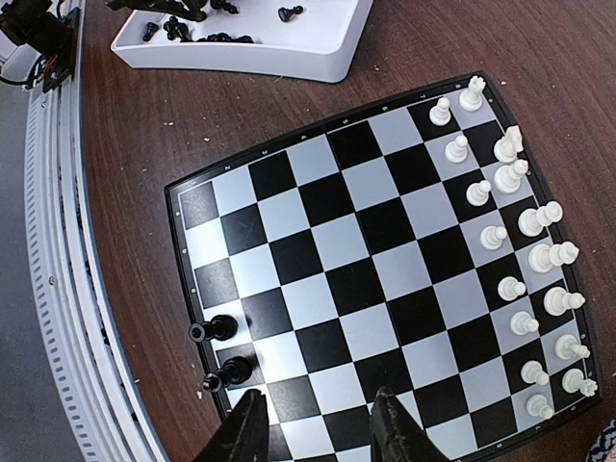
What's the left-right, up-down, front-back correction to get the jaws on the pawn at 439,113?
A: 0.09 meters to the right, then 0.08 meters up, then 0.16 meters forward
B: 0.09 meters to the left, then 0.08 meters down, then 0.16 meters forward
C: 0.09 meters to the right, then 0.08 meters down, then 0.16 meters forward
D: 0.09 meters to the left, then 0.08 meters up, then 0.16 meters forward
A: 0.09 meters to the right, then 0.08 meters up, then 0.16 meters forward
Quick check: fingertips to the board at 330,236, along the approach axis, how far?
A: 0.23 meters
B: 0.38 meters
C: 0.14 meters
C: 0.14 meters
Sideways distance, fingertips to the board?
0.01 meters to the right
